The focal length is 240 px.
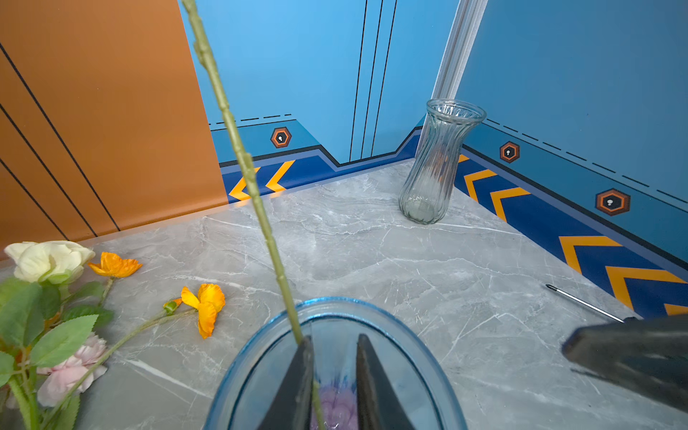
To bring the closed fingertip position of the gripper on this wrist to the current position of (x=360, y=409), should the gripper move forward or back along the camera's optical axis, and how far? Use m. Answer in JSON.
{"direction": "back", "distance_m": 0.023}

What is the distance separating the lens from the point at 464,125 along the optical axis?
39.3cm

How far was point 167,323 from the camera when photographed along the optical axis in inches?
13.03

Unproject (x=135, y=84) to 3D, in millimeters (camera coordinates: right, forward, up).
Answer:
(-305, 367, 180)

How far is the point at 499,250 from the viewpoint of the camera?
0.476m

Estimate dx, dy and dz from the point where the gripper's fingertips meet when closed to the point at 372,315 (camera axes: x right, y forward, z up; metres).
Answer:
(0.020, 0.032, -0.001)

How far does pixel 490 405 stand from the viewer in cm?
28.8

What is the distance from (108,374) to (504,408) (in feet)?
1.542

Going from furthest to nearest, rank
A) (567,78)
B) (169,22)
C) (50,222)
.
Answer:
(567,78), (50,222), (169,22)

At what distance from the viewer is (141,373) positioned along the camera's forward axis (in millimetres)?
286

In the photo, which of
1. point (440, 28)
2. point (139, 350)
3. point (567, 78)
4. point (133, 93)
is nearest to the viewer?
point (139, 350)

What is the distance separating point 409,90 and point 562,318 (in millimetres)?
543

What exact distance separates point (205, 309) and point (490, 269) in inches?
18.61

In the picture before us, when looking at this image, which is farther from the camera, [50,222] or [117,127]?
[50,222]

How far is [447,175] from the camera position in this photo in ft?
1.496

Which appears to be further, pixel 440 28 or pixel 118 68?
pixel 440 28

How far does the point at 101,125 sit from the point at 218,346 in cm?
36.4

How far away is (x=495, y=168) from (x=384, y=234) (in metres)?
0.358

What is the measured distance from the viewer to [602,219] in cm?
45.5

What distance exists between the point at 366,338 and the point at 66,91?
0.502 meters

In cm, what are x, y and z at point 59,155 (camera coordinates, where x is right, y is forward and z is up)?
(-42.4, 37.0, 7.9)

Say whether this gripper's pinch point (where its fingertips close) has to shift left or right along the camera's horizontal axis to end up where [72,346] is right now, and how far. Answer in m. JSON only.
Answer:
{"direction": "left", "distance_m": 0.273}

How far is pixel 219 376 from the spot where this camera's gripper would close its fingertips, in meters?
0.276

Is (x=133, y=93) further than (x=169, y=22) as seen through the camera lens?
Yes

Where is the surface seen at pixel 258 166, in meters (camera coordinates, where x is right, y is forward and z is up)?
(-0.173, 0.540, 0.093)

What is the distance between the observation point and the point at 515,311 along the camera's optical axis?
0.380 metres

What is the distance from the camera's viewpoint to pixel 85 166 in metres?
0.393
